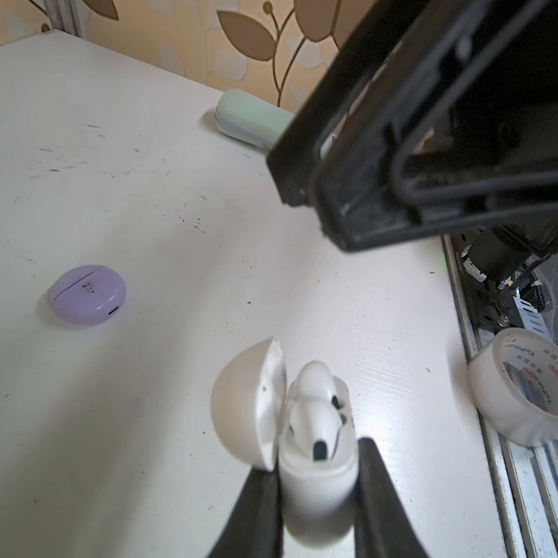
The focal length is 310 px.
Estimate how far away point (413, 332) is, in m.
0.34
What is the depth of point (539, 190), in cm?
6.2
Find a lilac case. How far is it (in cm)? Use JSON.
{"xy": [86, 295], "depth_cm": 24.3}
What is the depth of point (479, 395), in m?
0.31
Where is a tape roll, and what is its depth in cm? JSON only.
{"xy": [541, 417], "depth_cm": 26.6}
